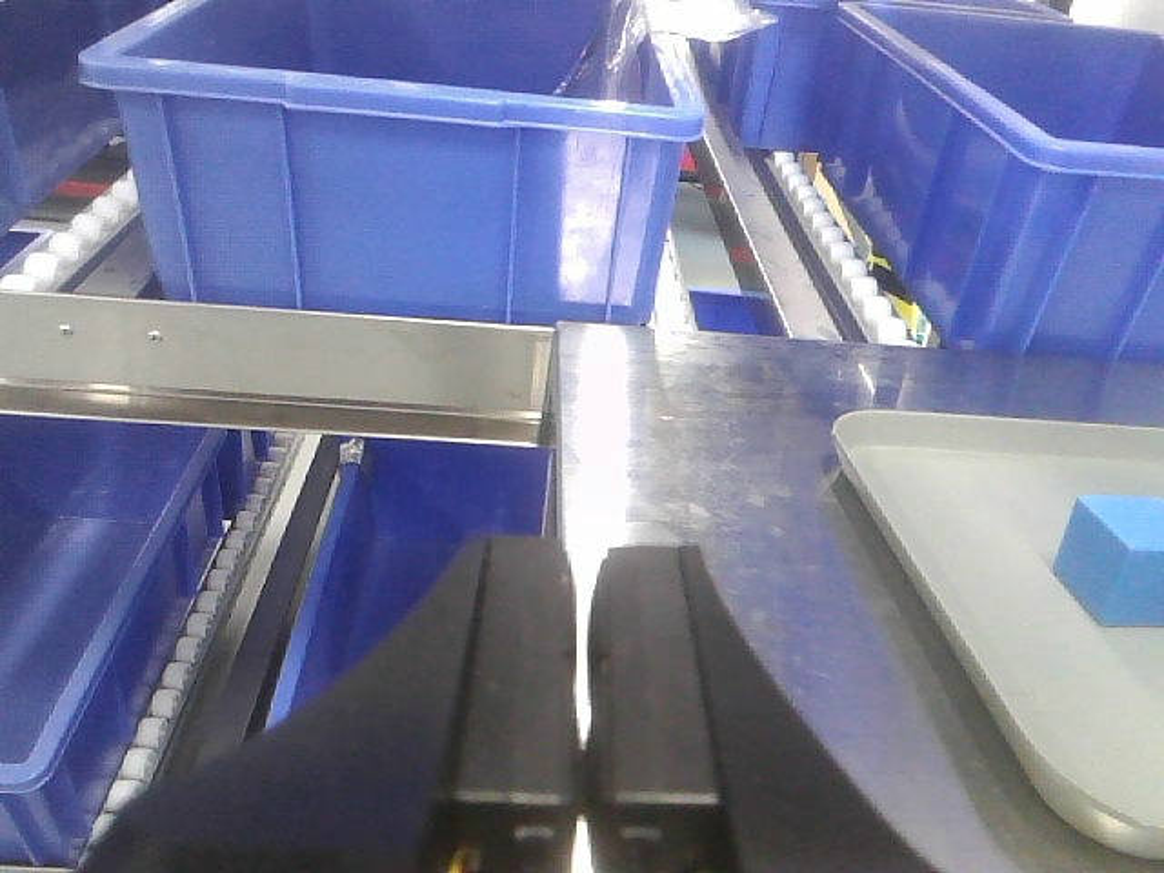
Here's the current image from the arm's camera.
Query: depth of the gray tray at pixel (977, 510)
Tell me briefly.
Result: I'd estimate 15.8 in.
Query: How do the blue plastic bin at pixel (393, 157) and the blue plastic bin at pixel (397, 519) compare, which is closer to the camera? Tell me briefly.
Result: The blue plastic bin at pixel (393, 157) is nearer the lens.
